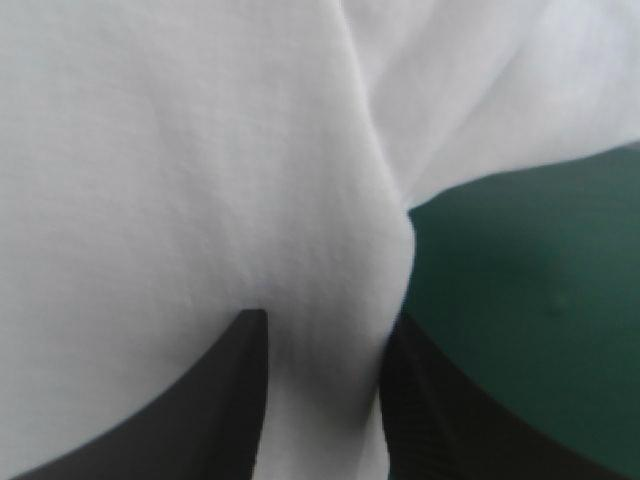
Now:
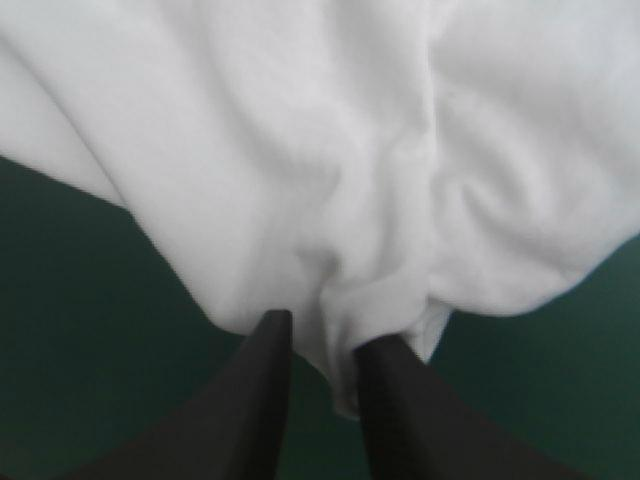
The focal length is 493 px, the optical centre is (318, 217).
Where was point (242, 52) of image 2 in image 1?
out of view
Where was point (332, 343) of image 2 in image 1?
moved
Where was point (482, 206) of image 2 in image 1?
out of view
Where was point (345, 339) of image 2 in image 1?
moved
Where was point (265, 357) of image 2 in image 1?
on the gripper
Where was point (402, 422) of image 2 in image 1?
on the gripper
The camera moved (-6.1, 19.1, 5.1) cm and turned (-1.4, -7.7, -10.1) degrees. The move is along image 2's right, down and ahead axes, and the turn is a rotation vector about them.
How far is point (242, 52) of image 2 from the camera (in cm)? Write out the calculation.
Same point in image 1: out of view, so can't triangulate
Depth by eye ≈ 11.9 cm
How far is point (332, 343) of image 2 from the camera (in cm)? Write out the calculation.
Same point in image 1: it moved, so can't triangulate
Depth by eye ≈ 11.7 cm
